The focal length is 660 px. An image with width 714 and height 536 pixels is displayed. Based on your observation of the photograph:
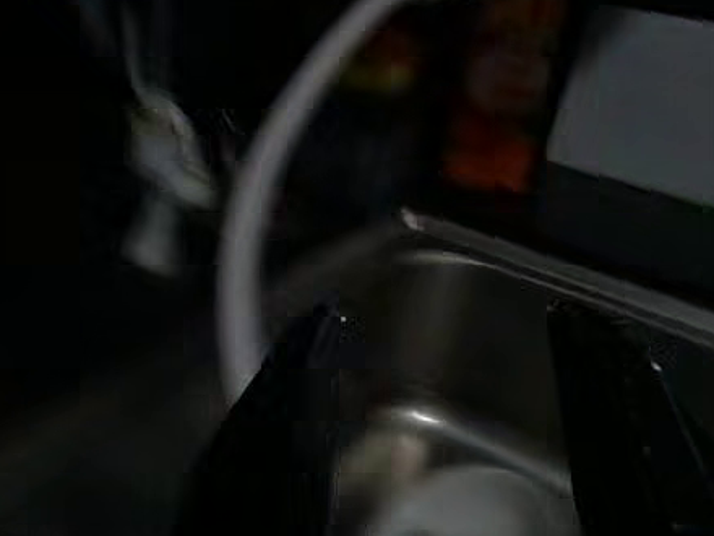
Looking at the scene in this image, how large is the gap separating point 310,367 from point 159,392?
32.2 cm

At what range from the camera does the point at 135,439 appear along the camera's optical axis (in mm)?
377

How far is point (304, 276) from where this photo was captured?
0.50 m

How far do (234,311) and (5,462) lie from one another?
0.475 feet

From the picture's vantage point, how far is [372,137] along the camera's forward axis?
1.845ft

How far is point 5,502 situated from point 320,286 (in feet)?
0.82

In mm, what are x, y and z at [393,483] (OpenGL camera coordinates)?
(31, -178, -550)

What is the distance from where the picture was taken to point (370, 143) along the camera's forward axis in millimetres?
564

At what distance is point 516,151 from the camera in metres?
0.63

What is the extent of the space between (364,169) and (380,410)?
0.22m

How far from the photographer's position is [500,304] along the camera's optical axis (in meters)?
0.57

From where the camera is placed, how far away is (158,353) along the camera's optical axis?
15.49 inches

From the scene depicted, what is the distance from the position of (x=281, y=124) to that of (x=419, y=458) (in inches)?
14.80

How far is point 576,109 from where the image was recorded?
722 mm

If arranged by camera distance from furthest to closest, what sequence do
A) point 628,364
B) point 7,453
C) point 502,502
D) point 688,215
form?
point 688,215 > point 502,502 > point 7,453 > point 628,364

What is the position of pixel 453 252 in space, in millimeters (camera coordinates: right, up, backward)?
(87, 14, -582)

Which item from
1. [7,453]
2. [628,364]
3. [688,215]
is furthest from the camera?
[688,215]

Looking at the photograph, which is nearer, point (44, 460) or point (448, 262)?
point (44, 460)

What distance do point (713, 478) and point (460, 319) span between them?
52.1 centimetres

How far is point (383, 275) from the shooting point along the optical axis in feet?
1.83

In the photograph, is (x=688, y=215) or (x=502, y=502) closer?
(x=502, y=502)

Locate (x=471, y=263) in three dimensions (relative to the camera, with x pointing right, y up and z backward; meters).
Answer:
(0.102, 0.004, -0.573)
